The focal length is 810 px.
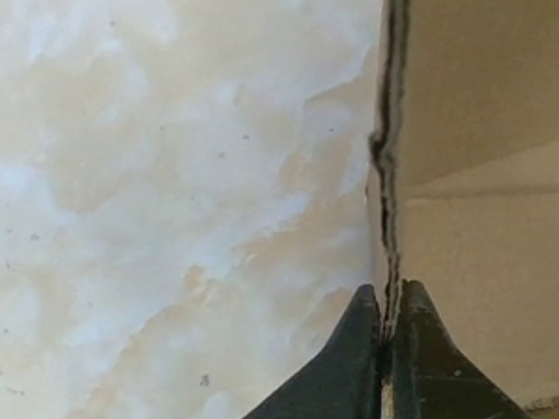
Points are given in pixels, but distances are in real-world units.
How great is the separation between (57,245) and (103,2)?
0.232 feet

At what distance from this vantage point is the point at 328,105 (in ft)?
0.738

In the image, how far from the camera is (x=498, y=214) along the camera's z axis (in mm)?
214

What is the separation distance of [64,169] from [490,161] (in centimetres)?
11.4

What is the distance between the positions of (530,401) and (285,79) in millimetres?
109

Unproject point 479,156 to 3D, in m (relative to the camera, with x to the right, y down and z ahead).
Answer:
(0.054, -0.014, 0.212)

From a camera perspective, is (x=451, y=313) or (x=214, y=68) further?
(x=214, y=68)

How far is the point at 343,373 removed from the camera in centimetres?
10.2

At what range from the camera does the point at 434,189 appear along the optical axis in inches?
8.51

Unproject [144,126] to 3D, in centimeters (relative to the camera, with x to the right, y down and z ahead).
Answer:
(-3.5, -2.3, 22.4)

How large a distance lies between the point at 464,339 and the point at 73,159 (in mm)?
113

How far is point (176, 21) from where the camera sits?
23.3 cm

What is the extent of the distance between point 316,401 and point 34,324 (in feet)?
0.440

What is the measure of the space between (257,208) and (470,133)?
0.060 metres

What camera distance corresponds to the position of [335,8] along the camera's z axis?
0.234m

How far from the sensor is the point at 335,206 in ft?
0.711

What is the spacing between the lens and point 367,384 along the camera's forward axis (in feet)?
0.322

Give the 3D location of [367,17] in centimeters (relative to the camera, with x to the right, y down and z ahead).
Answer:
(2.6, -5.6, 23.3)

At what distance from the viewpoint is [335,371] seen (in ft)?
0.338
